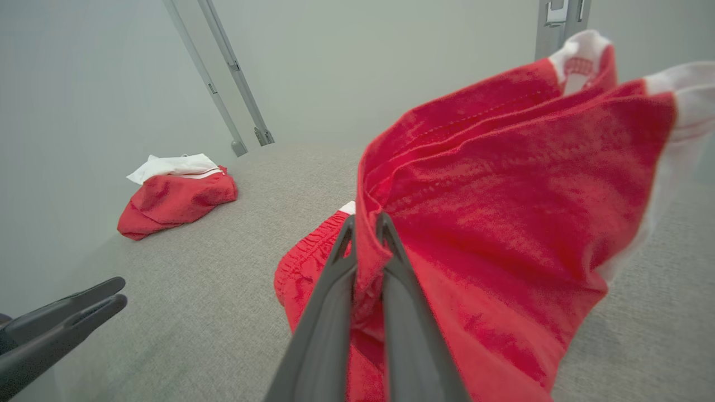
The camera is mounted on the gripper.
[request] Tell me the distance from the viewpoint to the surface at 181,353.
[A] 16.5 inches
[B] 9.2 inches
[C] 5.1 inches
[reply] B
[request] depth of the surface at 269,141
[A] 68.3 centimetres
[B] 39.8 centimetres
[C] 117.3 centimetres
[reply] C
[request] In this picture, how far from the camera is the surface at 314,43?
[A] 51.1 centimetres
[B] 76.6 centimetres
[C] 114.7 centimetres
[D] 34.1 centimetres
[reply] B
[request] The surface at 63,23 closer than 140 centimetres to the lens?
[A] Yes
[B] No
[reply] A
